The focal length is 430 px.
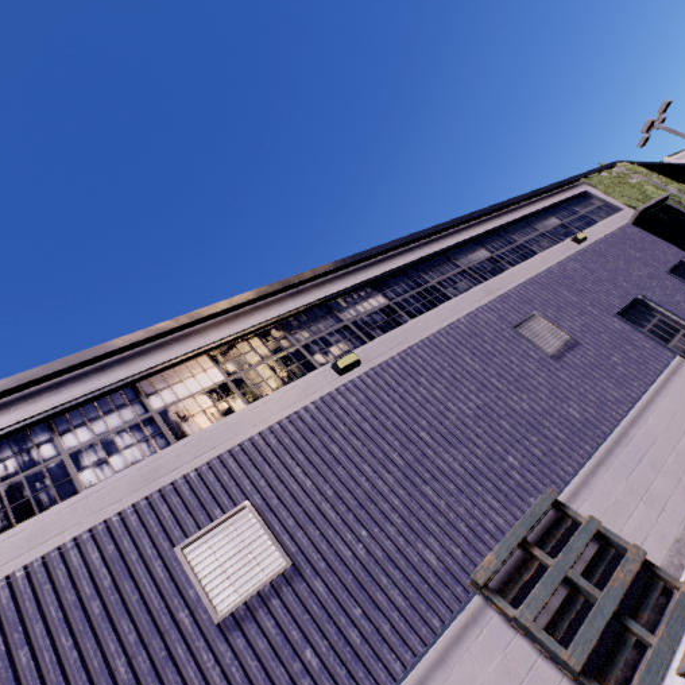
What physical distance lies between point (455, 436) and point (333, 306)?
3.65 metres

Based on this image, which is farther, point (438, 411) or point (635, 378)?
point (635, 378)

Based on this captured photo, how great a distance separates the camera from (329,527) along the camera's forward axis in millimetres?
5593

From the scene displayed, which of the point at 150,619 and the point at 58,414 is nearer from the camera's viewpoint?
the point at 150,619

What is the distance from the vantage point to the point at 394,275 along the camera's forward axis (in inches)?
396

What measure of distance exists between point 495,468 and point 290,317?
182 inches

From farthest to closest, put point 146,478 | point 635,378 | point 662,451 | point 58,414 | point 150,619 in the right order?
1. point 635,378
2. point 662,451
3. point 58,414
4. point 146,478
5. point 150,619

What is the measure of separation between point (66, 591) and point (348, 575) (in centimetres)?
310

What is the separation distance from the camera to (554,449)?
6985 millimetres

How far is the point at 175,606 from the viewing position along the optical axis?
15.7 feet

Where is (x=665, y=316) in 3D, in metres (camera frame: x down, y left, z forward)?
(-0.64, -8.00, 10.45)

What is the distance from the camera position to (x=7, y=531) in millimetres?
5078

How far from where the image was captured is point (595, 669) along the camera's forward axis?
4.85 m

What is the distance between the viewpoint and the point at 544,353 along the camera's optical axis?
8644 millimetres

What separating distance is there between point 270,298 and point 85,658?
5.98 meters

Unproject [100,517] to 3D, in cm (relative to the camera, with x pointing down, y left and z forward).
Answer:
(213, 294, 532)

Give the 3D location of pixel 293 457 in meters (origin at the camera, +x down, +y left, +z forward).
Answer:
(1.67, 0.71, 6.23)

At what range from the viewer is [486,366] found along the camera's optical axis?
815 cm

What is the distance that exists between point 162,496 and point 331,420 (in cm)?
256

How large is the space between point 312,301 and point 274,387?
224 cm

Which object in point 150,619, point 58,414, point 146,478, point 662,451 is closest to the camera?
point 150,619

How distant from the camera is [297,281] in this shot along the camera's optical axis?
894cm

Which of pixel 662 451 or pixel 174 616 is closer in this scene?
pixel 174 616
